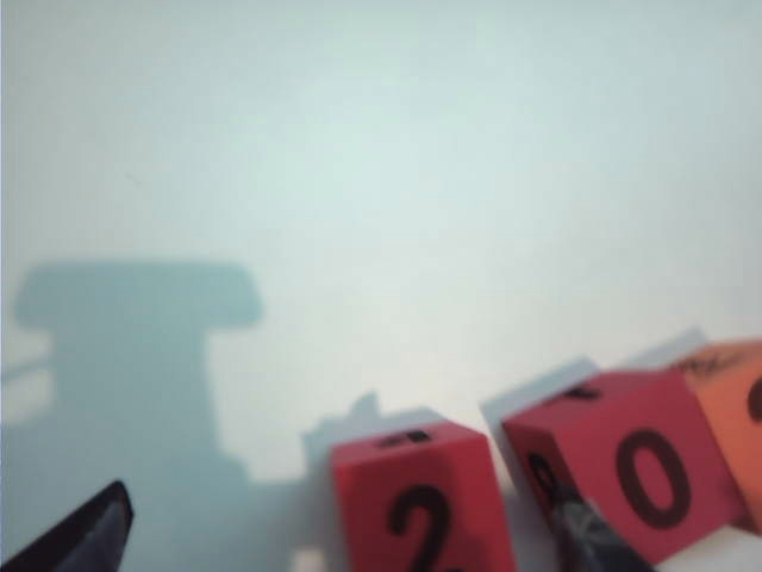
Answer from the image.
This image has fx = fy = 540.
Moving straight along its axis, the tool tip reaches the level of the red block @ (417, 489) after 0.049 meters.
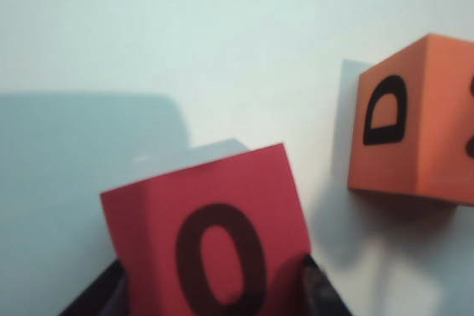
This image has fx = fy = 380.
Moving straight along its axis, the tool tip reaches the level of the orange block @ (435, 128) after 0.035 meters.
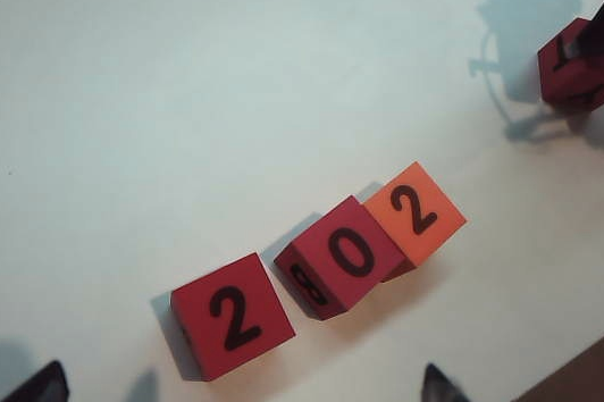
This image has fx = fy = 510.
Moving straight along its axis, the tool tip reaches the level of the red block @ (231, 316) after 0.138 meters.
